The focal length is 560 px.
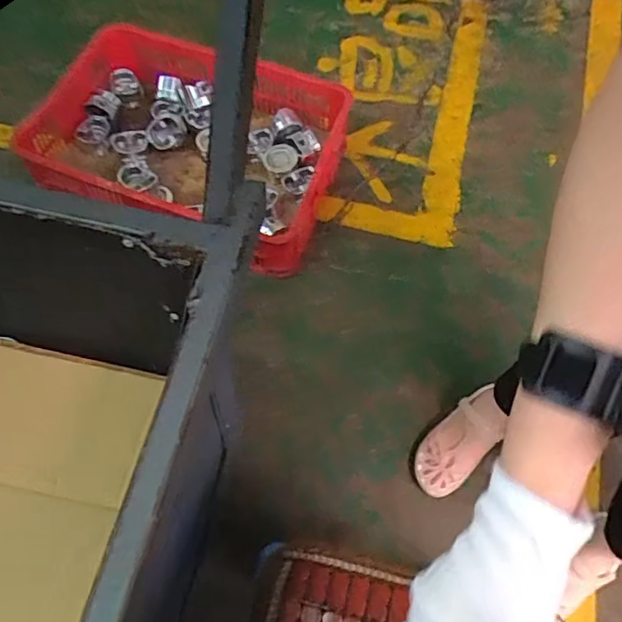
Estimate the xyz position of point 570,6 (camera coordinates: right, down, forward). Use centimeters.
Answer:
(69.7, -81.6, 149.9)

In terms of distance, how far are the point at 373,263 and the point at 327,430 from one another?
0.37 meters

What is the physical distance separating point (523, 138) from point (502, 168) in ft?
0.30

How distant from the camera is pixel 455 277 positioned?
119.0cm

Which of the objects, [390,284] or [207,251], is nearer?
[207,251]

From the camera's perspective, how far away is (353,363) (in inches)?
43.92

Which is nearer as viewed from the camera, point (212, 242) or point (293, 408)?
point (212, 242)

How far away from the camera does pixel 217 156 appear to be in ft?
4.05

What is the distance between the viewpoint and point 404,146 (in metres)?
1.34

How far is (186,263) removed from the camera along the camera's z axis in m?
0.40

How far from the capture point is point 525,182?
1.27 metres

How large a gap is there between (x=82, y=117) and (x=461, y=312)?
2.938ft

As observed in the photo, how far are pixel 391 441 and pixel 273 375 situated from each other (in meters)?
0.26

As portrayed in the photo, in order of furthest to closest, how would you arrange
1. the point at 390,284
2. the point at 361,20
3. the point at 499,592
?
1. the point at 361,20
2. the point at 390,284
3. the point at 499,592

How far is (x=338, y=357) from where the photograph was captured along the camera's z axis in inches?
44.11

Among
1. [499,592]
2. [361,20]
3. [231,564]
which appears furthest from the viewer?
[361,20]

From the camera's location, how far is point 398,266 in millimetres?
1204

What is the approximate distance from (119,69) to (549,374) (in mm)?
1266

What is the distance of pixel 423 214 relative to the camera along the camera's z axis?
4.124 feet

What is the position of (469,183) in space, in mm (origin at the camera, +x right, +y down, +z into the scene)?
(367, -294, 1296)

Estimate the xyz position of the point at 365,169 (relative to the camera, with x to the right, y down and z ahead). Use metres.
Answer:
(0.126, -0.327, 1.296)

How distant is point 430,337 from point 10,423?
0.78 m

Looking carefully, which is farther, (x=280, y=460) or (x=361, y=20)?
(x=361, y=20)
